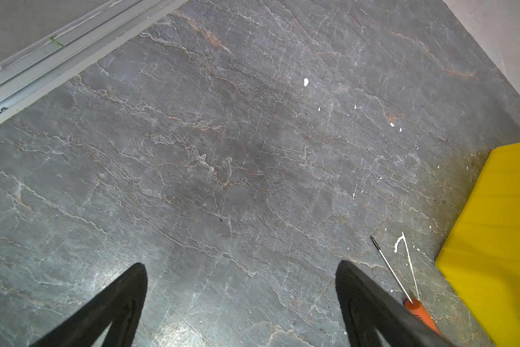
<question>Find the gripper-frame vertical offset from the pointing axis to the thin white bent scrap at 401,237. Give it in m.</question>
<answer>0.084 down</answer>
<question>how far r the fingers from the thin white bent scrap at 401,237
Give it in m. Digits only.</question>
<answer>0.231</answer>
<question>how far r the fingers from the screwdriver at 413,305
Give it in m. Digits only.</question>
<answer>0.243</answer>
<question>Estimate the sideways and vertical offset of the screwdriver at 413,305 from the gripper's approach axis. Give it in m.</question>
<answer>0.190 right, 0.137 down</answer>
